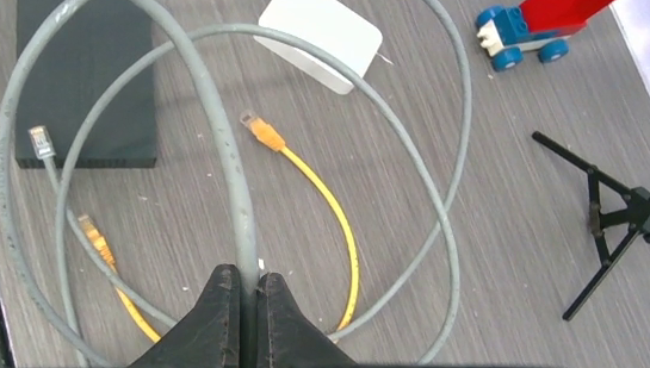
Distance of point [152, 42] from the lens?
43.1cm

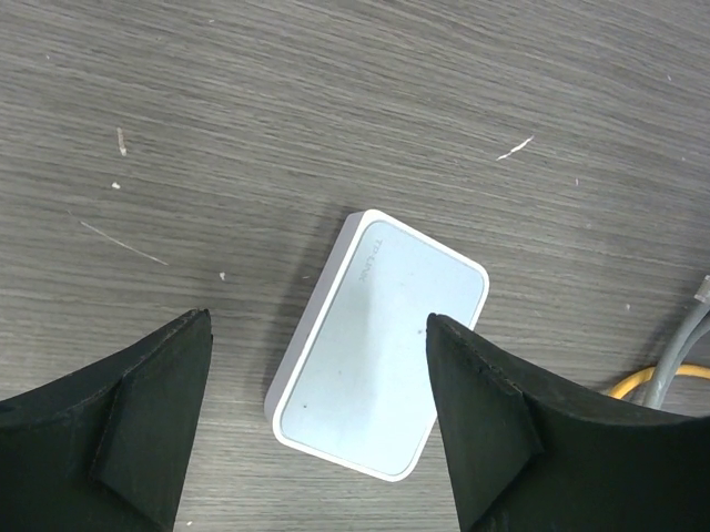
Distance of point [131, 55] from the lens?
18.6cm

